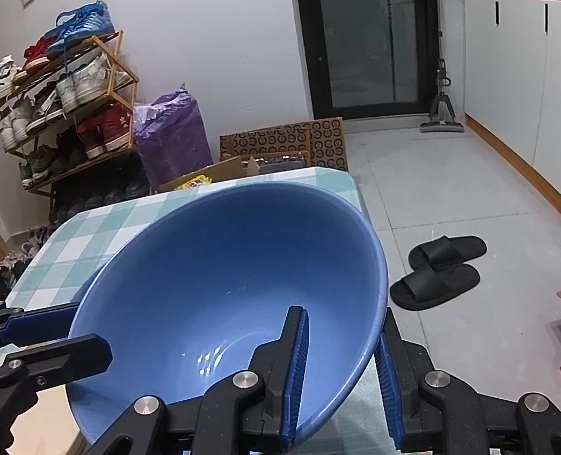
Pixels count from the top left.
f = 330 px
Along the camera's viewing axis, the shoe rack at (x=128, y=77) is 1103 millimeters out.
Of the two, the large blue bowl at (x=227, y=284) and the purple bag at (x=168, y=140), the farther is the purple bag.
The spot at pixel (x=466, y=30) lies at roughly 1422 millimeters from the camera.
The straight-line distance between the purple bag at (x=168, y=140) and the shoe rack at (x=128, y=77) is 392 millimeters.
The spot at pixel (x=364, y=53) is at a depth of 1657 millimeters.
